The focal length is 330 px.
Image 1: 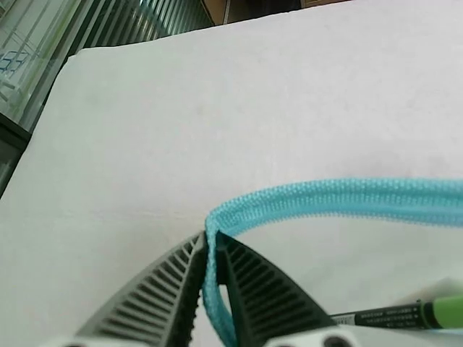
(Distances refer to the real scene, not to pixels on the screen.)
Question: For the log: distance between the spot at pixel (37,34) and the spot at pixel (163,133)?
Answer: 36.4 centimeters

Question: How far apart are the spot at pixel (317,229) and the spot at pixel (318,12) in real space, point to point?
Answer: 25.5 centimeters

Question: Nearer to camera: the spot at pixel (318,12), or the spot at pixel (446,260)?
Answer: the spot at pixel (446,260)

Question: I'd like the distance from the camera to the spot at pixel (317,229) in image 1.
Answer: 28.5 centimeters

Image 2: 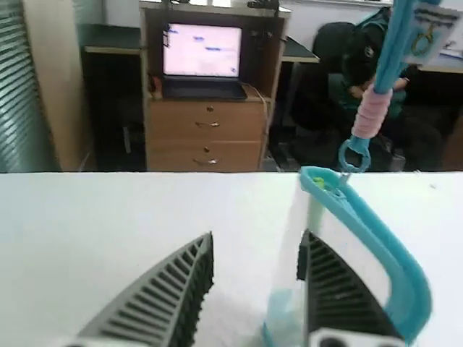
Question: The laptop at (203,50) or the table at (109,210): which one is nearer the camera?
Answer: the table

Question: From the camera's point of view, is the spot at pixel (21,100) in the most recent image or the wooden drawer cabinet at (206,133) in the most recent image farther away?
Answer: the wooden drawer cabinet at (206,133) in the most recent image

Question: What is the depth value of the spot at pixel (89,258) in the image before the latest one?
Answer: 34.8 centimeters

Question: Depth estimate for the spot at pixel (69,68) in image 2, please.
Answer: 130.6 centimeters

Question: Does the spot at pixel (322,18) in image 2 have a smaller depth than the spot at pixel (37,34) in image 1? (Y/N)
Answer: N

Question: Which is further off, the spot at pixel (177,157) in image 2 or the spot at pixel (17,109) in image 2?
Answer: the spot at pixel (177,157) in image 2

